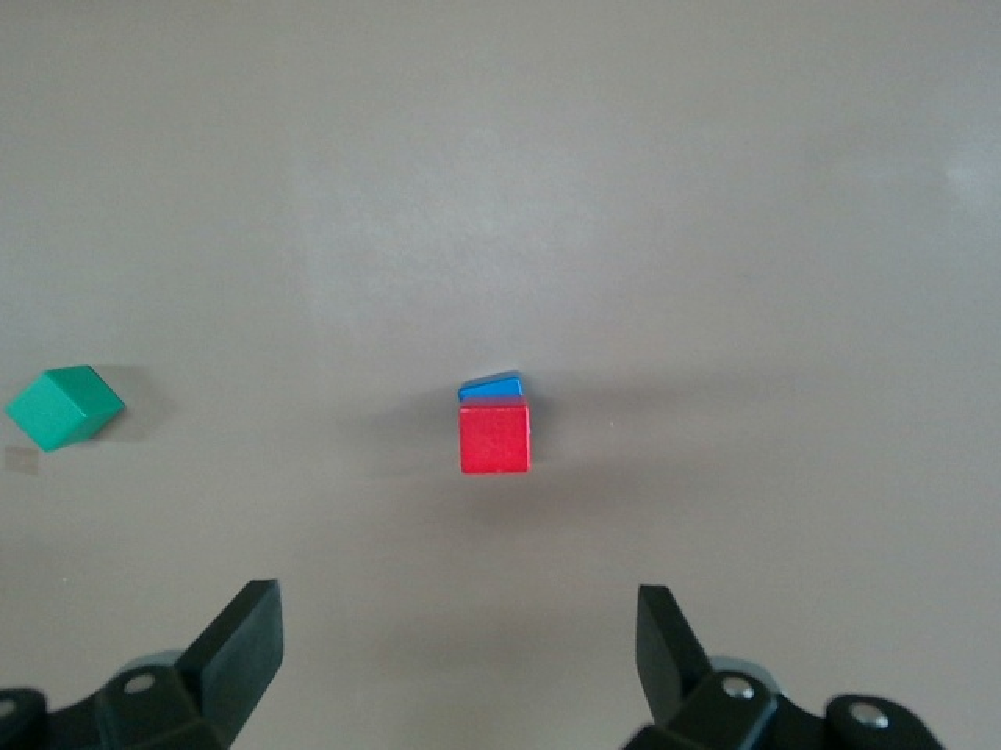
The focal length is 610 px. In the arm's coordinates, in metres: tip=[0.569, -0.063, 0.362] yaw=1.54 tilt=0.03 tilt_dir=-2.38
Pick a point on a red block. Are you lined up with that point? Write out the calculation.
Red block: pixel (495, 433)
Where the gripper would land: (493, 424)
Offset right in the picture ≈ 0.002 m
Offset up in the picture ≈ -0.007 m
Picture right, in the arm's axes = (cos(yaw), sin(yaw)) = (cos(1.54), sin(1.54)) = (0.031, 1.000)
Picture up, in the arm's axes = (-sin(yaw), cos(yaw)) = (-1.000, 0.031)
Move = offset right * picture right + offset up * picture up = 0.002 * (0.031, 1.000) + (-0.007) * (-1.000, 0.031) = (0.007, 0.002) m
New position = tip + move = (0.569, -0.063) + (0.007, 0.002) = (0.576, -0.061) m
Distance to move = sqrt(0.007^2 + 0.002^2) = 0.007 m
Lined up (within 0.02 m)? 0.007 < 0.02, so yes
